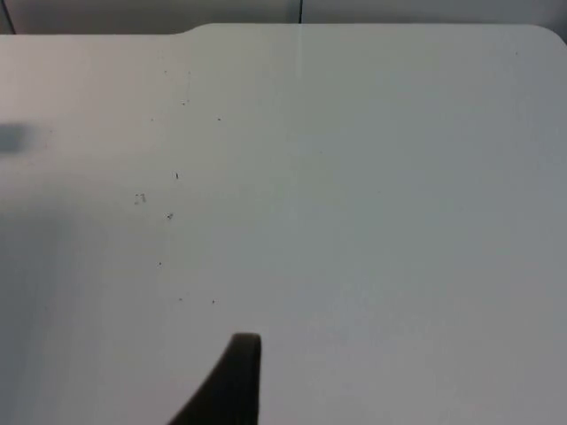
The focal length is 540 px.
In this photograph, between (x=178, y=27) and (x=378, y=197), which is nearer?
(x=378, y=197)

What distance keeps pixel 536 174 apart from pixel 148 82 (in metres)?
0.438

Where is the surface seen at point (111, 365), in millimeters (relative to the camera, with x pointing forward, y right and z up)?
(407, -128, -103)

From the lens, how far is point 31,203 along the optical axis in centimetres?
50.9

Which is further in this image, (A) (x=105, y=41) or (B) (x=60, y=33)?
(B) (x=60, y=33)

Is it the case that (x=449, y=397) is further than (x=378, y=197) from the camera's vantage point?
No

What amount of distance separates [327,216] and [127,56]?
347 mm

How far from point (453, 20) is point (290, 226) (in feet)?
1.520

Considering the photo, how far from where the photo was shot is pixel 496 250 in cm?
48.9

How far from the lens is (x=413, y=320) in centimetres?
43.9

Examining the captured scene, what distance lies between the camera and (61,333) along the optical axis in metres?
0.423

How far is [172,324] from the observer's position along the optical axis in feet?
1.410

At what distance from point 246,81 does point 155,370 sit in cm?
37.1

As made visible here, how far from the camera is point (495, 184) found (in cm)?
54.4

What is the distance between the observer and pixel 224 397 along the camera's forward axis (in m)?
0.088

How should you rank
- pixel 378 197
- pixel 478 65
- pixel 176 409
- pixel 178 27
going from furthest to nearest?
pixel 178 27, pixel 478 65, pixel 378 197, pixel 176 409

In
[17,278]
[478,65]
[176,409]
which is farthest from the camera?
[478,65]

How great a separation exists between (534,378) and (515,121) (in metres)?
0.314

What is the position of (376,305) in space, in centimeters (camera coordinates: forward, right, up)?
(44.7, 7.8, -6.4)

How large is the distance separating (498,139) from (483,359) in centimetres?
27.1

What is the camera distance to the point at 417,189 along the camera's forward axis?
53.5 centimetres

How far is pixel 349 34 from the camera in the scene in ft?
2.352

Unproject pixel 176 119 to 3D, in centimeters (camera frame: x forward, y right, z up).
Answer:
(59.3, -11.6, 11.9)
